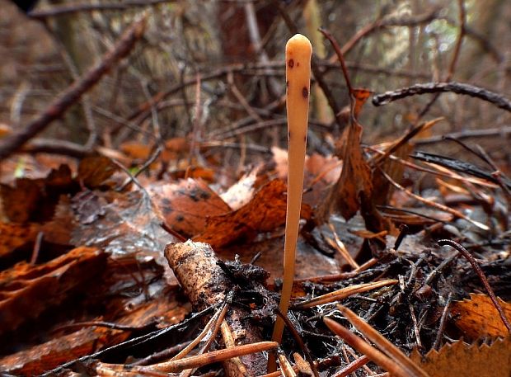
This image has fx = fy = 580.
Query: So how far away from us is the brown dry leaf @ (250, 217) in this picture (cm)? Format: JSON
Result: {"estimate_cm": 17.8}
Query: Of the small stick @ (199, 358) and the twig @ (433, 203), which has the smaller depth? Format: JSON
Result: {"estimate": "small stick"}
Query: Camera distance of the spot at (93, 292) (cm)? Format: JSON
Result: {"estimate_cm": 17.6}
